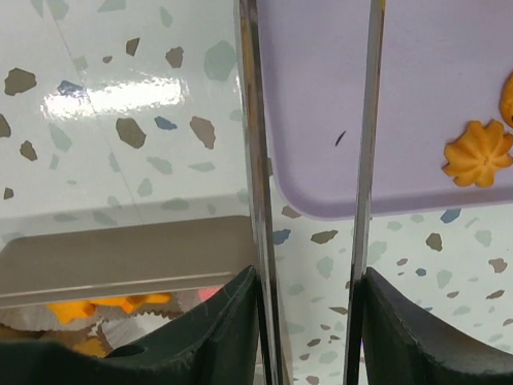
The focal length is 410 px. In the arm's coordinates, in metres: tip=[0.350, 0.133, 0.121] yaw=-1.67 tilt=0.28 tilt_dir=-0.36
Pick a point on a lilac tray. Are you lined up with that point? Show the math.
Lilac tray: at (455, 40)
Where the gripper would land: (298, 151)
Error right in the picture ≈ 0.082 m
Error up in the picture ≈ 0.059 m
Picture right, in the arm's axes = (cos(yaw), sin(yaw)) = (cos(-1.67), sin(-1.67)) = (-0.099, -0.995)
Picture up, in the arm's axes = (-sin(yaw), cos(yaw)) = (0.995, -0.099)
Move = error right * picture right + error up * picture up = 0.082 * (-0.099, -0.995) + 0.059 * (0.995, -0.099) = (0.051, -0.087) m
Target = tip + move = (0.350, 0.133) + (0.051, -0.087) = (0.401, 0.046) m
Distance to move = sqrt(0.051^2 + (-0.087)^2) = 0.101 m
Lined up (within 0.02 m)? 0.101 >= 0.02, so no
